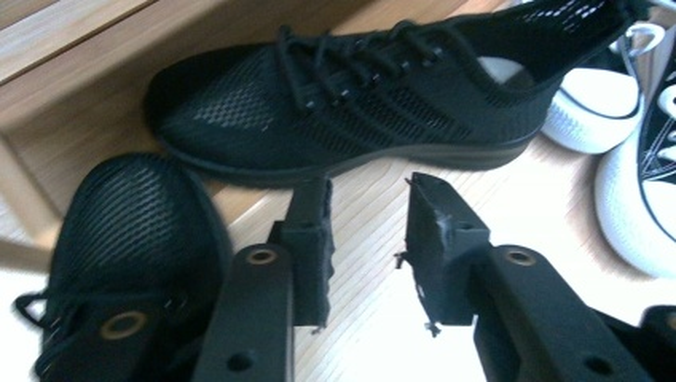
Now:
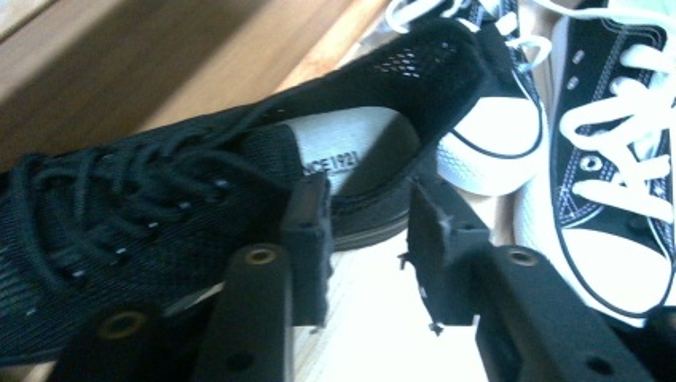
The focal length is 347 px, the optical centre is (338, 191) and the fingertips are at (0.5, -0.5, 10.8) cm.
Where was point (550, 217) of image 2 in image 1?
[634, 172]
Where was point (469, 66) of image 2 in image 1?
[612, 15]
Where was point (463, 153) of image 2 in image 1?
[568, 109]
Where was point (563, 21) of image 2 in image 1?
[673, 27]
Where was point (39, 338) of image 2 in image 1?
[257, 153]
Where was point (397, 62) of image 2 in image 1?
[556, 8]
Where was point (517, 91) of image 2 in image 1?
[622, 68]
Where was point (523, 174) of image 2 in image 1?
[617, 138]
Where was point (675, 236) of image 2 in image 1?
out of view
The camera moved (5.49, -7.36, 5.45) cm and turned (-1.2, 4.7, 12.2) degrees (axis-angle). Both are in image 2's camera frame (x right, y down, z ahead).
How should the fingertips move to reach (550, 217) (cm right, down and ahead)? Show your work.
Match in image 1: (634, 172)
Lens distortion: small
Corrected for the turn = (634, 172) rotated by (1.2, -4.7, -12.2) degrees = (578, 111)
Parallax in y = 111 − 217 = -106 px
Pixels from centre = 111 − 191 = -80 px
Depth = (focal length × move down − pixels from centre × move ahead) / parallax = (347 × (-7.36) − (-80) × 5.45) / (-106) = (-2553.92 − (-436)) / (-106) = -2117.92 / (-106) = 20.0 cm
Right of the camera = (x − centre x) × depth / focal length = (550 − 338) × 20.0 / 347 = 12.2 cm
Down from the camera = (y − centre y) × depth / focal length = (217 − 191) × 20.0 / 347 = 1.5 cm
From the fingertips = (right, down, depth) − fingertips = (12.2, 1.5, 20.0) − (0.5, -0.5, 10.8) = (11.7, 2.0, 9.2) cm
Between the fingers? no
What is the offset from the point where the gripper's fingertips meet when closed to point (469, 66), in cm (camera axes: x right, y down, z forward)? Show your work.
Match in image 1: (612, 15)
Lens distortion: small
Corrected for the turn = (612, 15) rotated by (1.2, -4.7, -12.2) degrees = (530, -33)
Parallax in y = -33 − 66 = -99 px
Pixels from centre = -33 − 191 = -224 px
Depth = (focal length × move down − pixels from centre × move ahead) / parallax = (347 × (-7.36) − (-224) × 5.45) / (-99) = (-2553.92 − (-1220.8)) / (-99) = -1333.12 / (-99) = 13.5 cm
Right of the camera = (x − centre x) × depth / focal length = (469 − 338) × 13.5 / 347 = 5.1 cm
Down from the camera = (y − centre y) × depth / focal length = (66 − 191) × 13.5 / 347 = -4.9 cm
From the fingertips = (right, down, depth) − fingertips = (5.1, -4.9, 13.5) − (0.5, -0.5, 10.8) = (4.6, -4.4, 2.7) cm
Between the fingers? no
